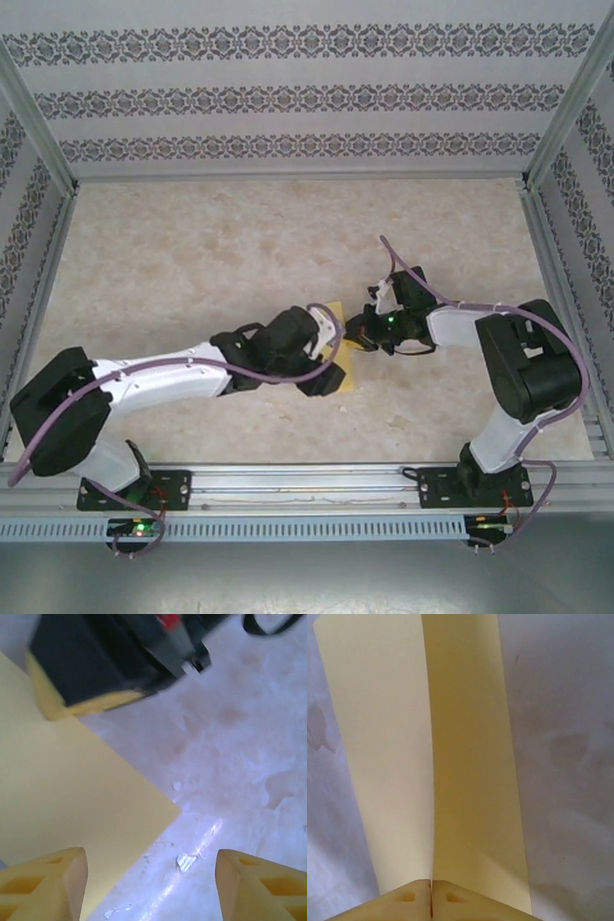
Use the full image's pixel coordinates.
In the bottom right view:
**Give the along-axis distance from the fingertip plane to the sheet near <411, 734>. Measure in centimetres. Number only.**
3.9

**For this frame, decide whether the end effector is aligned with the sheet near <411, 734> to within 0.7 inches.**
No

